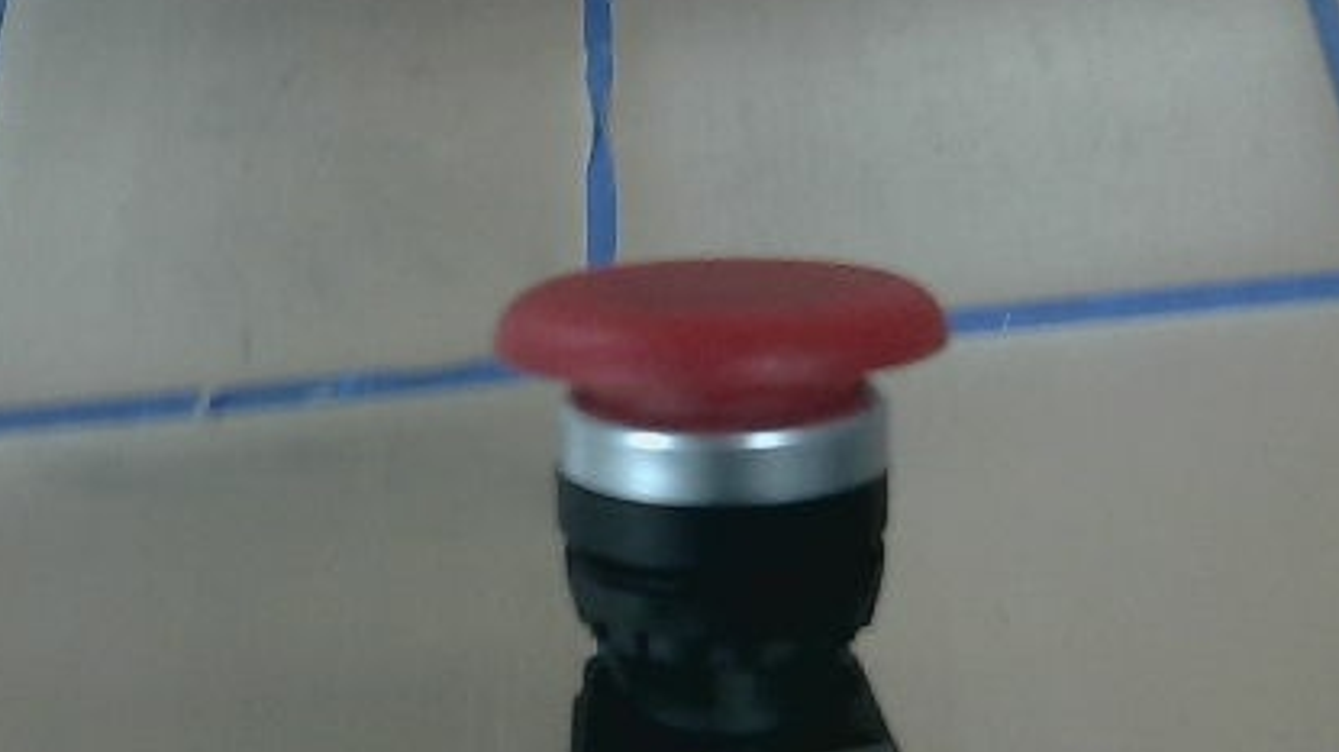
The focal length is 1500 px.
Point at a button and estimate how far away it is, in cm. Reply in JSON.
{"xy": [721, 363], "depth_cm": 11.7}
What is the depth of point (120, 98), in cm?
55.9
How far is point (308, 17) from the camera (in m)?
0.562
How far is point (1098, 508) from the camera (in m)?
0.425
